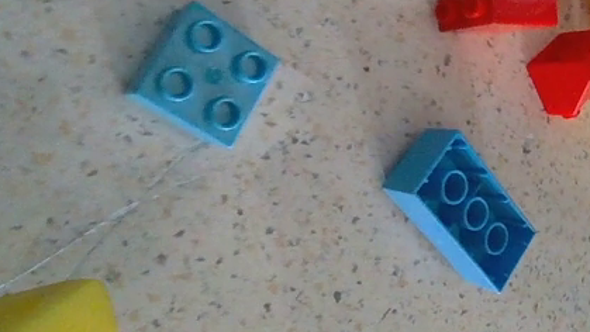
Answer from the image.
If this photo were printed on thin paper and held up to a light, would the red chunk at <575, 69> look to the left or right of the oblong blue brick at <461, 208> when seen from the back?
Answer: left
A curtain drawn across the picture starting from the right side would cover which first, the oblong blue brick at <461, 208> or the red chunk at <575, 69>?
Answer: the red chunk
